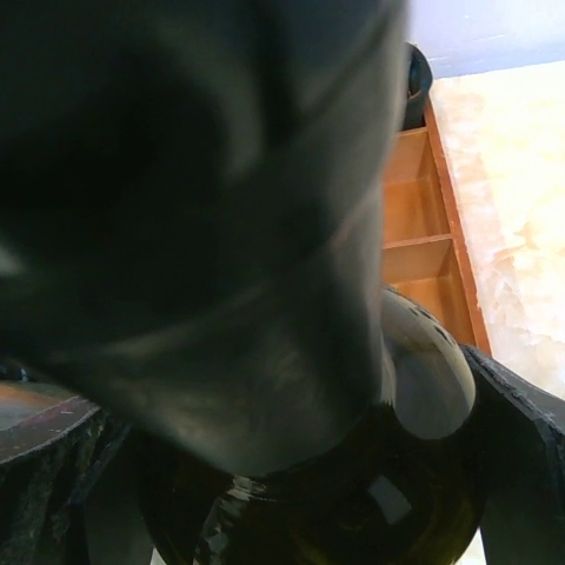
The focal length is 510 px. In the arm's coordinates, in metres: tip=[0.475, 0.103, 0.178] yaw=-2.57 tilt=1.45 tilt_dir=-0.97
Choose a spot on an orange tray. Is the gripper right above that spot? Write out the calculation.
Orange tray: pixel (414, 223)
Going straight down, the gripper lands at: (379, 476)
Offset right in the image ≈ 0.032 m
Offset up in the image ≈ 0.163 m
Image right, in the arm's axes = (cos(yaw), sin(yaw)) = (cos(-2.57), sin(-2.57)) = (-0.841, -0.541)
Image up, in the arm's axes = (-sin(yaw), cos(yaw)) = (0.541, -0.841)
Move = offset right × image right + offset up × image up = 0.032 × (-0.841, -0.541) + 0.163 × (0.541, -0.841) = (0.061, -0.154) m
Goal = tip + move = (0.475, 0.103) + (0.061, -0.154) = (0.536, -0.051) m
Distance to move = √(0.061² + (-0.154)²) = 0.166 m
Lined up (within 0.02 m)? 0.166 ≥ 0.02, so no
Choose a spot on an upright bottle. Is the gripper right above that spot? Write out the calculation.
Upright bottle: pixel (426, 376)
Going straight down, the gripper lands at: (379, 476)
Offset right in the image ≈ 0.028 m
Offset up in the image ≈ -0.024 m, ignoring height (the point only appears above the landing spot because of the viewpoint)
Image right, in the arm's axes = (cos(yaw), sin(yaw)) = (cos(-2.57), sin(-2.57)) = (-0.841, -0.541)
Image up, in the arm's axes = (-sin(yaw), cos(yaw)) = (0.541, -0.841)
Move = offset right × image right + offset up × image up = 0.028 × (-0.841, -0.541) + (-0.024) × (0.541, -0.841) = (-0.037, 0.005) m
Goal = tip + move = (0.475, 0.103) + (-0.037, 0.005) = (0.438, 0.108) m
Distance to move = √((-0.037)² + 0.005²) = 0.037 m
Lined up (within 0.02 m)? 0.037 ≥ 0.02, so no
